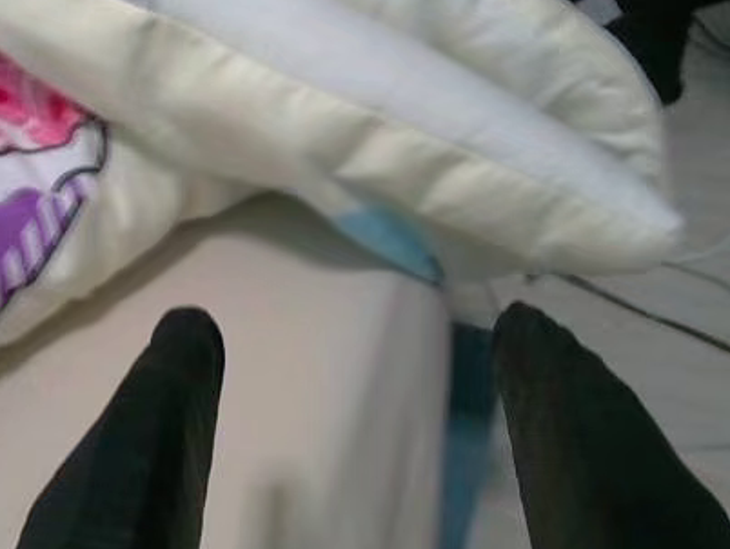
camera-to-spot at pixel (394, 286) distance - 290 millimeters
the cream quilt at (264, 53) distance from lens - 227 millimeters
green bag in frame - N
